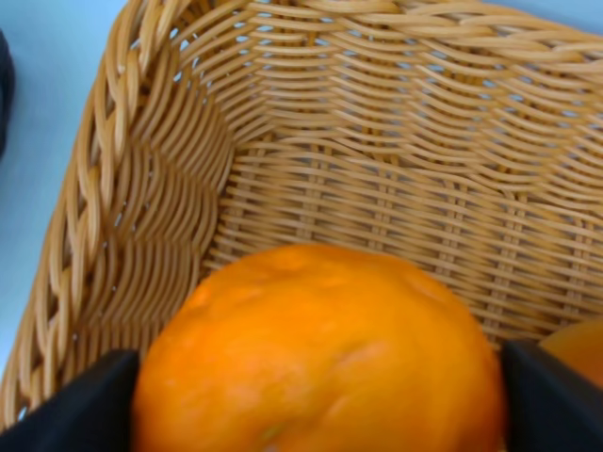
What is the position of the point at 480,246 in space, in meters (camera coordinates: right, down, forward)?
(0.076, 0.007, 0.242)

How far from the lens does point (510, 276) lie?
0.791 feet

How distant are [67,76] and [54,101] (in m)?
0.013

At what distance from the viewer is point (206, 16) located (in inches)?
7.65

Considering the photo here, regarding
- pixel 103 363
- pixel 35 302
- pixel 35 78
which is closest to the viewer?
pixel 103 363

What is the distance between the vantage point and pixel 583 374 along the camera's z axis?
0.098 m

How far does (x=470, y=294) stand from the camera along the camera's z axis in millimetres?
240

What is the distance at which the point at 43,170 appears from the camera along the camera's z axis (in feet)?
0.884

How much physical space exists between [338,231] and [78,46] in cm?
15.5

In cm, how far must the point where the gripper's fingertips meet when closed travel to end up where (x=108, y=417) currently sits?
4.3

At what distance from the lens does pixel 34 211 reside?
26.7 centimetres

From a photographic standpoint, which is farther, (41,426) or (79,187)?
(79,187)

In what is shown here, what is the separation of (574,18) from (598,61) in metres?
0.087

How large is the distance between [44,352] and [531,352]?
132mm

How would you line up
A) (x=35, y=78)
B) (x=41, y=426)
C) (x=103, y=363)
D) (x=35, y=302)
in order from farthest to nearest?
(x=35, y=78)
(x=35, y=302)
(x=103, y=363)
(x=41, y=426)

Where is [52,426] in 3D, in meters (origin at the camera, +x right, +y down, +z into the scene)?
(-0.041, 0.032, 0.095)

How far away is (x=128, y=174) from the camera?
0.609 feet

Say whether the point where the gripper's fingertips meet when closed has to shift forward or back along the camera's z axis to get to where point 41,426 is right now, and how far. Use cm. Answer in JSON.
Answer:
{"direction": "back", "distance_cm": 2.7}

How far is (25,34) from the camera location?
27.7 centimetres

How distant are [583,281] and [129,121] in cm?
19.2

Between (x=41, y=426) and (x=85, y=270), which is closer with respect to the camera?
(x=41, y=426)

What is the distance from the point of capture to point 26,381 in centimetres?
16.5

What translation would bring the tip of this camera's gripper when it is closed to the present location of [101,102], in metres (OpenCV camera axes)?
(-0.068, -0.071, 0.062)

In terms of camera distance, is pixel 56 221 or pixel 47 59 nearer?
pixel 56 221

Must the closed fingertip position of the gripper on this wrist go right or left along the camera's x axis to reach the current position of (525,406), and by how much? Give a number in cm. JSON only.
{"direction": "right", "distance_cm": 4.2}

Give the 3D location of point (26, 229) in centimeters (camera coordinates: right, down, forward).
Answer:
(-12.7, -0.1, 26.6)

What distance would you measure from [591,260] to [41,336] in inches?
8.37
